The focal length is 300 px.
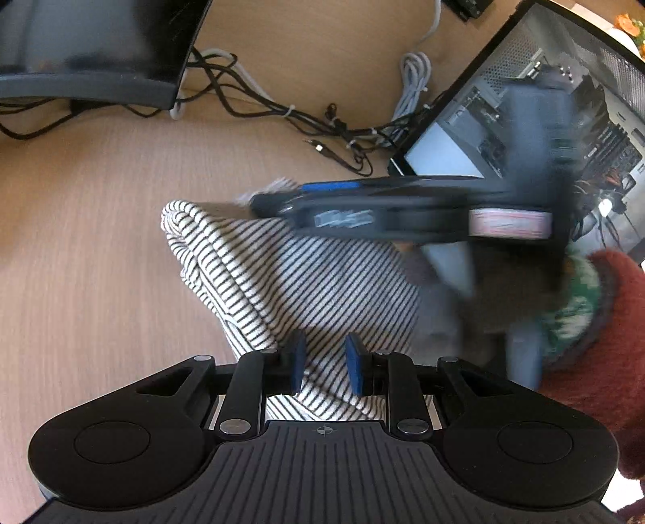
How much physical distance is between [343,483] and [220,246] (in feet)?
0.366

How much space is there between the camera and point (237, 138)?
32.2 centimetres

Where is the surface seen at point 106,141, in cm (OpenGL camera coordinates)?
(-20.8, 12.3, -22.0)

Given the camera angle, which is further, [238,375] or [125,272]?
[125,272]

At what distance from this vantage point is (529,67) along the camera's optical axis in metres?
0.268

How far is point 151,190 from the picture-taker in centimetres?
22.2

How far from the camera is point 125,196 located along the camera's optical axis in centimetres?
20.5

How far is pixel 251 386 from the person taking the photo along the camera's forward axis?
0.260 ft

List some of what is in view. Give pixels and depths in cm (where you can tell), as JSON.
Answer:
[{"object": "monitor", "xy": [93, 48]}, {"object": "folded black-and-white striped garment", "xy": [298, 282]}, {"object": "wooden desk", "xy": [81, 282], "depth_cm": 15.3}, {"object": "open computer case", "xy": [610, 149]}]

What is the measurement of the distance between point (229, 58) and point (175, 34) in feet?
0.642

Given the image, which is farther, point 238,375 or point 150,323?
point 150,323

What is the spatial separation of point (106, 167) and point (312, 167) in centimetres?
24.1

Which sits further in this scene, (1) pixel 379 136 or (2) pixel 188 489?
(1) pixel 379 136

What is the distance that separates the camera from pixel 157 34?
114mm

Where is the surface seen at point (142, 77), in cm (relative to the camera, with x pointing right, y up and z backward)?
(-10.8, 11.6, -13.2)

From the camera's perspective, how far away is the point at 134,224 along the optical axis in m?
0.197

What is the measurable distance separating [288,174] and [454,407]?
30.7 cm

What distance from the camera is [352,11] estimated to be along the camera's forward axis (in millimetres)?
289
